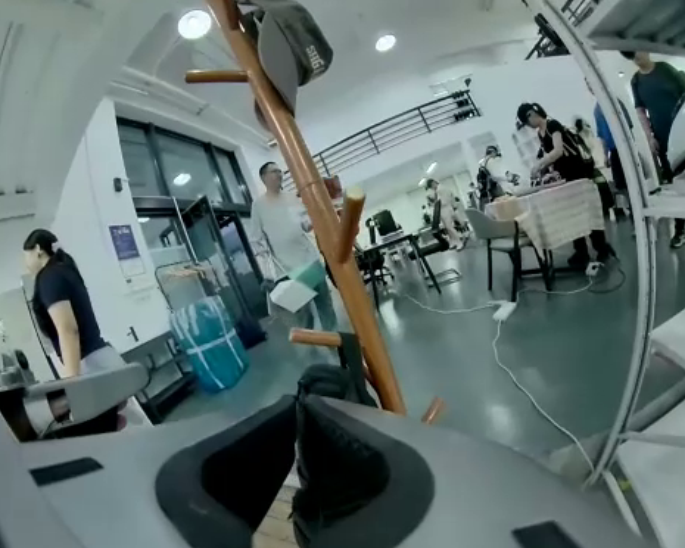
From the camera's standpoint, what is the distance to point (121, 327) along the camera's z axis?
1.553m

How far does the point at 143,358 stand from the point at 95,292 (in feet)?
2.832

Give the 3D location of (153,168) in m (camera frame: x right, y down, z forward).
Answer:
(-3.211, -1.938, 2.849)

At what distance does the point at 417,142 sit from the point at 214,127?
192.82 inches

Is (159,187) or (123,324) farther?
(159,187)

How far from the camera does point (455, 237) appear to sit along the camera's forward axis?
4.126m

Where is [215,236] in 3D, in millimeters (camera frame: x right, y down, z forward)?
(-1869, -586, 2951)

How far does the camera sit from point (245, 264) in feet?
14.055

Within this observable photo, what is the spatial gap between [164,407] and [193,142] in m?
5.077

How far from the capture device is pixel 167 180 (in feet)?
9.803

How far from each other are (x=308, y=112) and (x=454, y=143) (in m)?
3.822

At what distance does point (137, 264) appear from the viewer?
193.3 cm

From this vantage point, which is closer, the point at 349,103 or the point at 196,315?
the point at 196,315

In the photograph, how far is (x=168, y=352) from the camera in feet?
6.123

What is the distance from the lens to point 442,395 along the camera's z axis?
41.04 inches

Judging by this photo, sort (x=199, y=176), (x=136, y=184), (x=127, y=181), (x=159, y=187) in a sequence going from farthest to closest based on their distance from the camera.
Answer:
1. (x=199, y=176)
2. (x=159, y=187)
3. (x=136, y=184)
4. (x=127, y=181)

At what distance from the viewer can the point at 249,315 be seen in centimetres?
304.5

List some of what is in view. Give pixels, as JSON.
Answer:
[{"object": "backpack", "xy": [329, 383]}]
